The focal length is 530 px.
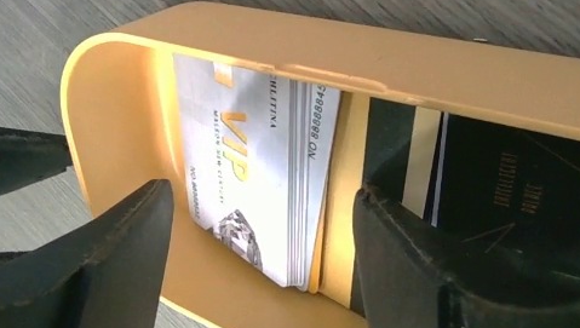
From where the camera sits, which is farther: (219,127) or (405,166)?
(219,127)

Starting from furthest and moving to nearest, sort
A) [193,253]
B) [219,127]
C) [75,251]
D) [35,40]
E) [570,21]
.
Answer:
1. [35,40]
2. [193,253]
3. [219,127]
4. [570,21]
5. [75,251]

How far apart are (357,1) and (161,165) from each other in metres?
0.097

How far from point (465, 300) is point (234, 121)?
106 mm

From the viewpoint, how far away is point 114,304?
0.096m

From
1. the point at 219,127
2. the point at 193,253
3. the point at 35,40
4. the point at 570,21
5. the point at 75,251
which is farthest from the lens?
the point at 35,40

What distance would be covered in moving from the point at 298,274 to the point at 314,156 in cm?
5.0

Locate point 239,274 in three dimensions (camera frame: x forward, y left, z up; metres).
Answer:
(0.192, 0.019, -0.040)

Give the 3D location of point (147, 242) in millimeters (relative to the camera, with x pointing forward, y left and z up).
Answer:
(120, 33, -18)

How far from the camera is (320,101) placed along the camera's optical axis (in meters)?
0.137

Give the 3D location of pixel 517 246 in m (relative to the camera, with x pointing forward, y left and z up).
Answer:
(0.129, -0.055, -0.020)

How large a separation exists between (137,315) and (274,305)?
7.5 centimetres

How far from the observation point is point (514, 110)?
0.092 m

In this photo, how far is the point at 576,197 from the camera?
0.117m

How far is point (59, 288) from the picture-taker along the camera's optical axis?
0.074 m

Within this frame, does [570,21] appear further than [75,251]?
Yes

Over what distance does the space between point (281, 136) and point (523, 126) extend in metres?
0.073

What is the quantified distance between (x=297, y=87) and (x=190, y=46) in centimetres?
3.1

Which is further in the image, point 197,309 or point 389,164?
point 197,309

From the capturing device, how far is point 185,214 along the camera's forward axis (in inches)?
8.00

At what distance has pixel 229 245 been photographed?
196mm

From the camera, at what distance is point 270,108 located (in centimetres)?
14.8

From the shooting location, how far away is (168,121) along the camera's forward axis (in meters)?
0.188
